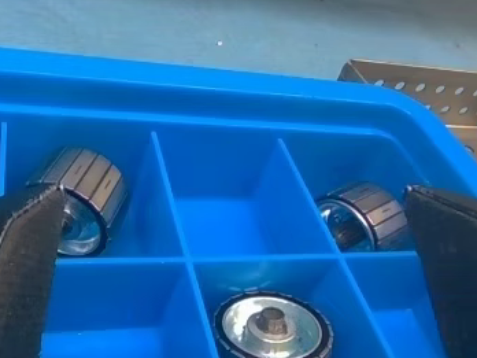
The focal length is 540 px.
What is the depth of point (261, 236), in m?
0.210
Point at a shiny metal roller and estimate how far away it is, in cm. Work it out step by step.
Pixel: (93, 184)
Endpoints: (65, 149), (103, 248)
Size in pixels = √((103 − 65)² + (248 − 149)²) = 106 px
Physical size ≈ 3.6 cm
Distance from the camera = focal length × physical size ÷ size in pixels = 540 × 3.6 ÷ 106 = 18.3 cm
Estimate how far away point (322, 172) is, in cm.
22.1
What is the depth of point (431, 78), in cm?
30.6
